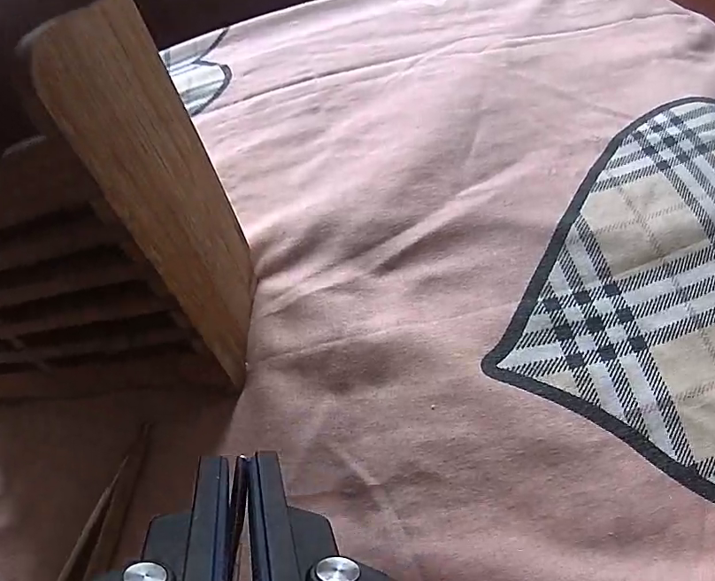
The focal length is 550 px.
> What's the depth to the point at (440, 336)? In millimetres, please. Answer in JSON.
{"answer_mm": 188}
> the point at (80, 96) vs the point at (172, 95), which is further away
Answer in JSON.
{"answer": "point at (172, 95)"}
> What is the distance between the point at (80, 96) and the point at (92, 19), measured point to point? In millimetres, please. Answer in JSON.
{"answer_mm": 26}
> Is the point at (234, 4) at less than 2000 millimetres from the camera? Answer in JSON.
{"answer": true}
